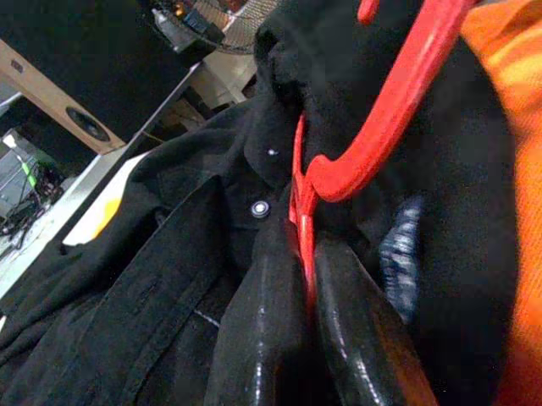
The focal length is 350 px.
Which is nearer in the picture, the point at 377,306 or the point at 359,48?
the point at 377,306

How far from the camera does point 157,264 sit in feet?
0.418

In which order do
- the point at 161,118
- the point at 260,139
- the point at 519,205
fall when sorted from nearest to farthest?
the point at 519,205 < the point at 260,139 < the point at 161,118

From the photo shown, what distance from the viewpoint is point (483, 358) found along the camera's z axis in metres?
0.075

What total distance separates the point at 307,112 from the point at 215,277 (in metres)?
0.069

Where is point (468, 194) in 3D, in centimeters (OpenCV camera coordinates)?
(5.1, -0.2, 8.8)

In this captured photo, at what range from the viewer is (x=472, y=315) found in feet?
0.252

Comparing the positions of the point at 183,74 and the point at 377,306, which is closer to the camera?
the point at 377,306

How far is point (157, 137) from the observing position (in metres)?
0.851

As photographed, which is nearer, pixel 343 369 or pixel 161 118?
pixel 343 369

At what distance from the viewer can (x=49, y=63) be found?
69.7 cm

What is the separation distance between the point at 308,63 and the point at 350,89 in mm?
18

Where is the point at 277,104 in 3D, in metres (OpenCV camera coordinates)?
(0.002, -0.037, 0.127)

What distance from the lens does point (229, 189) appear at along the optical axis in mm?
149

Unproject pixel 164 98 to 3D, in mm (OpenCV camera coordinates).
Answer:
(-269, -264, 855)

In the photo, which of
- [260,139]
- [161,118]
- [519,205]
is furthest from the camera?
[161,118]

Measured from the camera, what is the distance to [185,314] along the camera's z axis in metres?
0.125

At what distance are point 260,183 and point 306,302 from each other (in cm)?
8.6

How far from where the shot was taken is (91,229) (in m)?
0.509

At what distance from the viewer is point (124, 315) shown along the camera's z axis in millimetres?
125

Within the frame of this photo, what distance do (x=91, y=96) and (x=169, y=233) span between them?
0.751 metres

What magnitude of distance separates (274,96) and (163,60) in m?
0.842

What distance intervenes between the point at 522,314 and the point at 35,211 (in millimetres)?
1209
